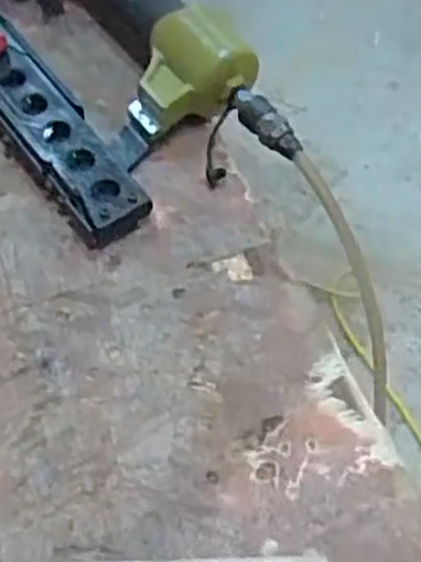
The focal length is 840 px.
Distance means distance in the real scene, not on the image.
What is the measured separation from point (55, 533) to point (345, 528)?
0.150m

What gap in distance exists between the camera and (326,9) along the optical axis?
1703mm

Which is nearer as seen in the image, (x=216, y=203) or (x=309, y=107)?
(x=216, y=203)

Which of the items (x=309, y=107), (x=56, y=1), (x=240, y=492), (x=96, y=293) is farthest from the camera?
(x=309, y=107)

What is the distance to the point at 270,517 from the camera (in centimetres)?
44.0

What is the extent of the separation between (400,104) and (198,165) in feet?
3.753

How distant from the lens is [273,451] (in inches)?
18.09

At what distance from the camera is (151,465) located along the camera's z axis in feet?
1.484

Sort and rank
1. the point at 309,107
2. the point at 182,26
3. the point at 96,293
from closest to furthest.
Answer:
the point at 96,293
the point at 182,26
the point at 309,107

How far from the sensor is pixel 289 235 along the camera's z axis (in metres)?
1.408

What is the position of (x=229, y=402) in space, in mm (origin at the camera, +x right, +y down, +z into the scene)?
(11, 69, 474)

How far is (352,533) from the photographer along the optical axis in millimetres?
437

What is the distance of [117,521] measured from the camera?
0.436 metres

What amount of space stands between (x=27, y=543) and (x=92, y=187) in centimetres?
21.6

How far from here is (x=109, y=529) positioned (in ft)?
1.423

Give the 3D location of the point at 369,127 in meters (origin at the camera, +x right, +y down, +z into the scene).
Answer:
(0.298, -0.288, 1.557)

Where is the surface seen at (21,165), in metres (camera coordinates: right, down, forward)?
(-0.124, -0.076, 0.552)

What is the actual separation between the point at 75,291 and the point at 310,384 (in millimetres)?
151

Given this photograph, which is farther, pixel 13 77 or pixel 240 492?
pixel 13 77

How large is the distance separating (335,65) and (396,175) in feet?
0.909

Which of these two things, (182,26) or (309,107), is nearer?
(182,26)

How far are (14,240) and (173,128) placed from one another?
13.2cm

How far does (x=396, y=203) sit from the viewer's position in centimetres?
147.9
